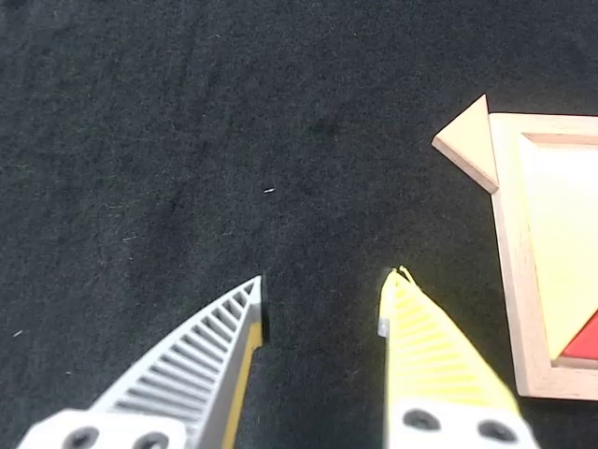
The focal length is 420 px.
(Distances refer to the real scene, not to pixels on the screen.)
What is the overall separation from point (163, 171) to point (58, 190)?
1.82 inches

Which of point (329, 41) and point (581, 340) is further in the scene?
point (329, 41)

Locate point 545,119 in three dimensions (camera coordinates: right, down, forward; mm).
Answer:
(116, -45, 193)

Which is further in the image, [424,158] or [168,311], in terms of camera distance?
[424,158]

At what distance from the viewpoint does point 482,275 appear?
174mm

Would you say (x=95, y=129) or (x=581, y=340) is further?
(x=95, y=129)

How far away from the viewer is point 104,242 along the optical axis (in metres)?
0.18

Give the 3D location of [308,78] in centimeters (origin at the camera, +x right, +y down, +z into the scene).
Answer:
(1.0, -6.9, 20.9)

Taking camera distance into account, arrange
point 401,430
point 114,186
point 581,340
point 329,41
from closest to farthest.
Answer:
point 401,430, point 581,340, point 114,186, point 329,41

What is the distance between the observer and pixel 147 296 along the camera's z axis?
17.2 centimetres

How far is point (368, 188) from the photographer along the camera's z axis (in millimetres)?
188

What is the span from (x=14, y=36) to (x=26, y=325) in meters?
0.15

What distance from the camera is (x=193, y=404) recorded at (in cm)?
8.2

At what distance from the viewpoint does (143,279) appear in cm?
17.5

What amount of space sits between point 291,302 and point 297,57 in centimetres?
12.2

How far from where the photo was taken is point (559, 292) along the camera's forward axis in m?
0.17

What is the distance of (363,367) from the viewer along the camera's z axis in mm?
163

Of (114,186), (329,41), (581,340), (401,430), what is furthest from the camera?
(329,41)

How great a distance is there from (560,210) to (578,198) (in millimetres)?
11

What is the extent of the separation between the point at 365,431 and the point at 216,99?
0.16 meters

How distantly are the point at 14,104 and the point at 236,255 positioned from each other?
0.444 feet

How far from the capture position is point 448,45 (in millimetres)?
215

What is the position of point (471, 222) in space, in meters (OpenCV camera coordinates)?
(0.078, 0.001, 0.182)
